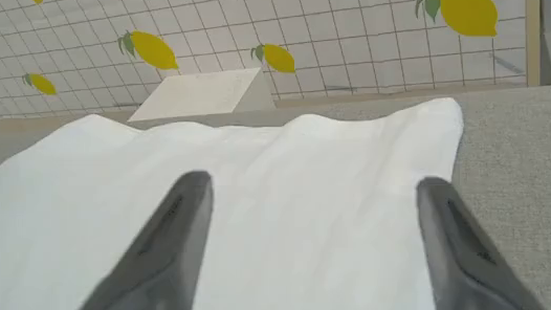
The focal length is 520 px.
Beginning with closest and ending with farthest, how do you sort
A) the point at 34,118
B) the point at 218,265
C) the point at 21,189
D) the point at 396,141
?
1. the point at 218,265
2. the point at 396,141
3. the point at 21,189
4. the point at 34,118

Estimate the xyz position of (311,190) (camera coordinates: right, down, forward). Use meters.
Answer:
(0.021, 0.021, 0.301)

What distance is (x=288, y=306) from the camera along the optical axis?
0.239 metres

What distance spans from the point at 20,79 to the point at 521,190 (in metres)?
1.214

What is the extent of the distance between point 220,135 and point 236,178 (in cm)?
6.1

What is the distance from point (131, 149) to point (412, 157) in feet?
0.709

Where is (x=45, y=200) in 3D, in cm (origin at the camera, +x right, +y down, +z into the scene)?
(-16.3, 3.2, 37.3)

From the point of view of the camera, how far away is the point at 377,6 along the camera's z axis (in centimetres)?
81.2

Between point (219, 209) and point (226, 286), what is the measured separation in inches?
2.39

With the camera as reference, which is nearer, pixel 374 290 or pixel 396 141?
pixel 374 290

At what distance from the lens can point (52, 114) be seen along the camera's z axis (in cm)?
125.6

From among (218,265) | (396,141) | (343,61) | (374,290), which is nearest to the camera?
(374,290)

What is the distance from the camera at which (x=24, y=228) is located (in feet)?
1.151

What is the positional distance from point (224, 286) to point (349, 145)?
122mm

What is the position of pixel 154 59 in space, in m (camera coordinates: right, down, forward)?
(-0.242, -0.192, 1.043)

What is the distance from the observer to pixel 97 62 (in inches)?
43.28

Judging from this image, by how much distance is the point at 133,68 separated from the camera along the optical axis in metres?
1.077

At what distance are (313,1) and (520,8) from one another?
0.316 m

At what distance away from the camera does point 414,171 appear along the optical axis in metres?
0.282

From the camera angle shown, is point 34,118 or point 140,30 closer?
point 140,30

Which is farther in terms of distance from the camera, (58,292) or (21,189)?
(21,189)

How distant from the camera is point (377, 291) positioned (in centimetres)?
23.0

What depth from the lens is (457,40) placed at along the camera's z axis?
803 mm
